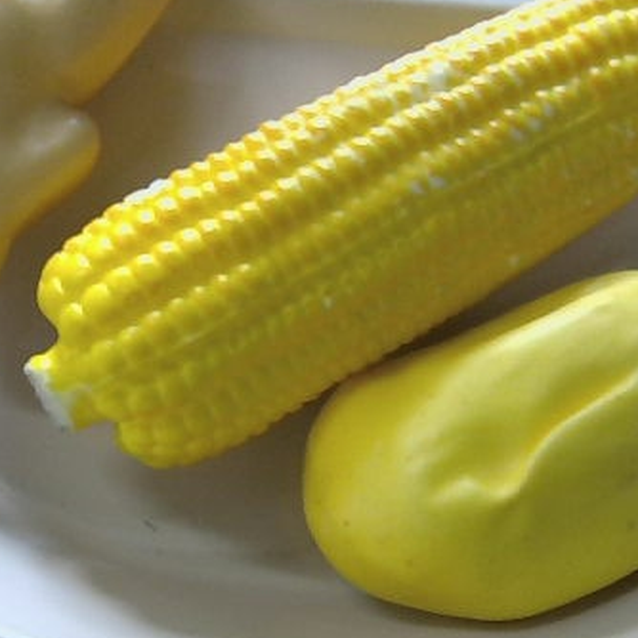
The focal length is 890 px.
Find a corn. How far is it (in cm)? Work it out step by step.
Location: (251, 279)
Edge pixels: (365, 76), (490, 291)
Apparent size = sqrt((490 - 365)**2 + (291 - 76)**2) = 249 px
Actual size ~ 4.6 cm
Depth = focal length * actual size / apparent size = 890 * 4.6 / 249 = 16.4 cm
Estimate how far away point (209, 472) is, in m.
0.197
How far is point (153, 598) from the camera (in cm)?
17.9
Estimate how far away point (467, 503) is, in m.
0.148
